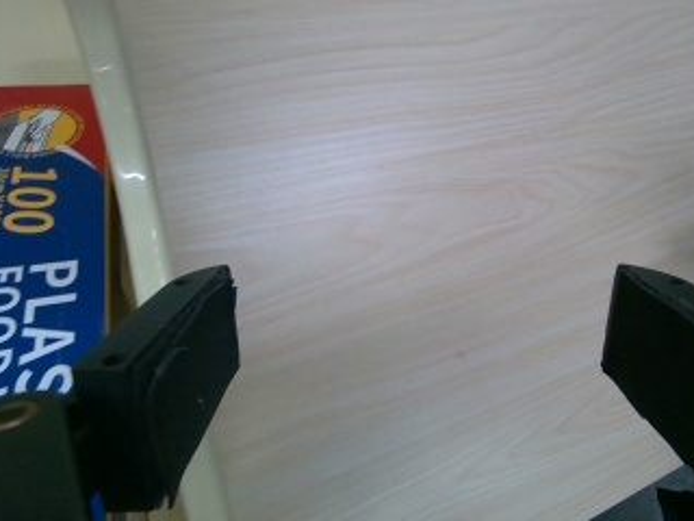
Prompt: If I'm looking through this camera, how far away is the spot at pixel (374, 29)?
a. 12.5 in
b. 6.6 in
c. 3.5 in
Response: a

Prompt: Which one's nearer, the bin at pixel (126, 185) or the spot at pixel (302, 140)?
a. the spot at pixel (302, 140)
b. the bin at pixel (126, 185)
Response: b

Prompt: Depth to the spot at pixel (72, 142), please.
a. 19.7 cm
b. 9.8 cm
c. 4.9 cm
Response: a

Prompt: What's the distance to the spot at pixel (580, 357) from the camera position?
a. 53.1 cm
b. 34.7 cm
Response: b

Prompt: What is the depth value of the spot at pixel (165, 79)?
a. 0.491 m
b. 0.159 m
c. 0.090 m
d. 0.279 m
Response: d

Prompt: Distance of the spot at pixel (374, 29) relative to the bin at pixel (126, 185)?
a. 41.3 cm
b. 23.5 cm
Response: b

